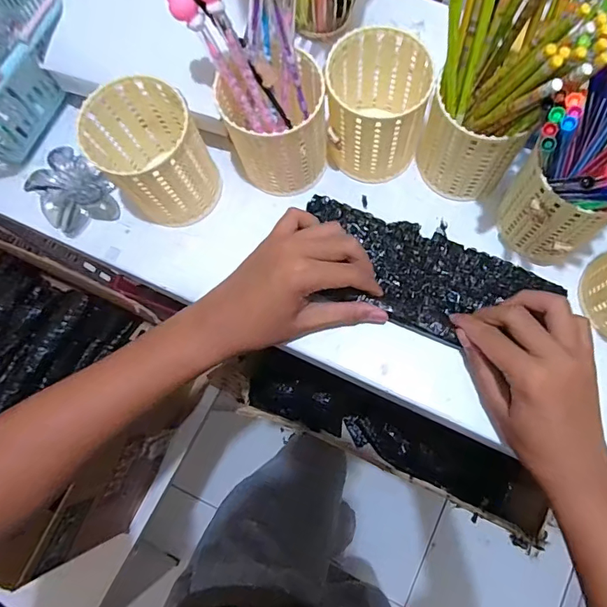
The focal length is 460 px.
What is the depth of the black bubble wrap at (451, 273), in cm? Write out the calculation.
Edges: (310, 199), (565, 296)
Actual size ≈ 24.1 cm
Size in pixels = √((565 - 310)² + (296 - 199)²) = 273 px
Depth = focal length × actual size / size in pixels = 460 × 24.1 / 273 = 40.6 cm
